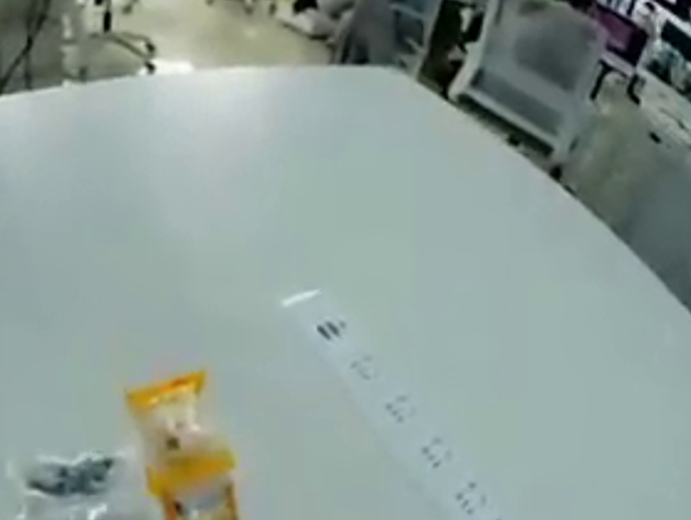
How far away from the viewer does the point at (73, 238) sit? I need it in cm. Round it.
=> 39 cm
What distance separates the point at (625, 68) from the camera? I need it in cm. Round it.
=> 221 cm
how far apart the point at (286, 323) and the point at (340, 357)
I need it in cm. Round it.
=> 5 cm
